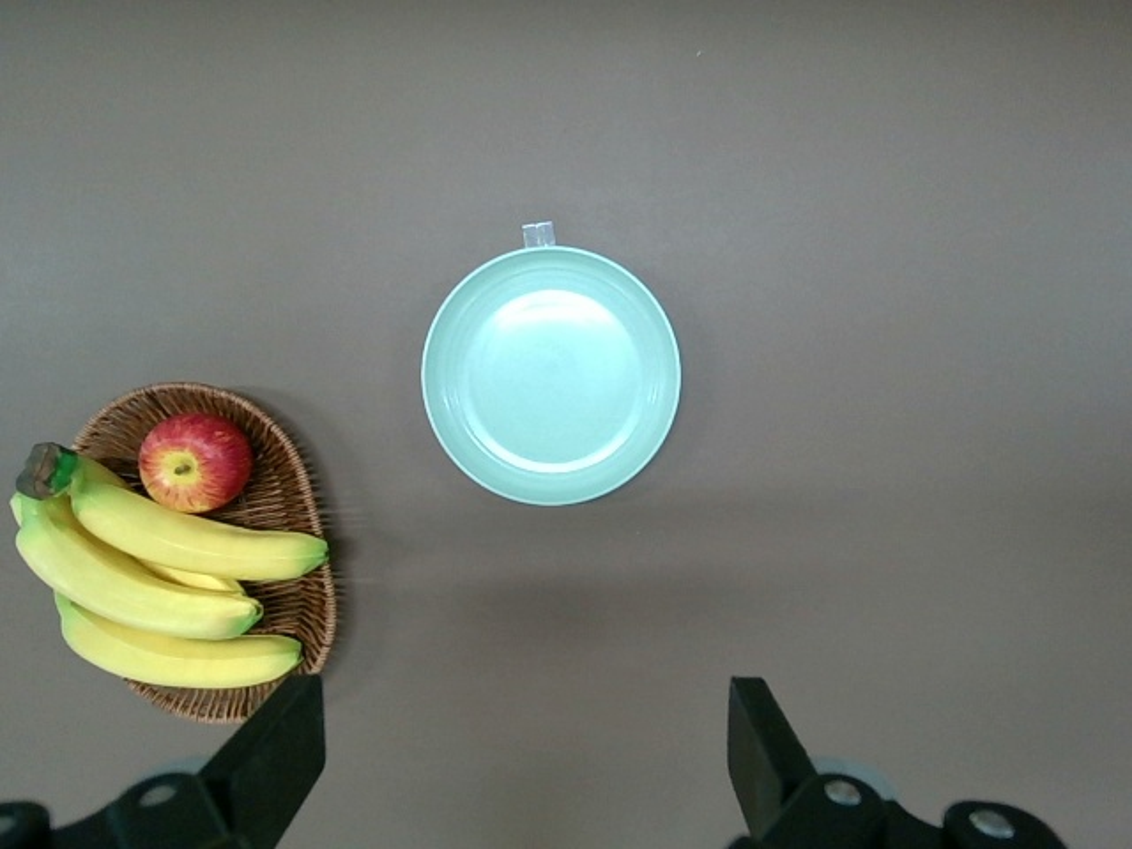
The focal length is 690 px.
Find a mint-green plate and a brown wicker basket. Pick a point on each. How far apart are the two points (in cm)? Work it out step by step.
Mint-green plate: at (552, 354), depth: about 54.1 cm
Brown wicker basket: at (276, 499), depth: about 55.3 cm
Difference across the image: about 25.2 cm
Depth difference = 55.3 - 54.1 = 1.2 cm
Distance = sqrt(difference across the image^2 + depth difference^2) = sqrt(25.2^2 + 1.2^2) = 25.2 cm
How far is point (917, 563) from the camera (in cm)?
55.2
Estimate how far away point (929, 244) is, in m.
0.525
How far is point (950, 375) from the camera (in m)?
0.535
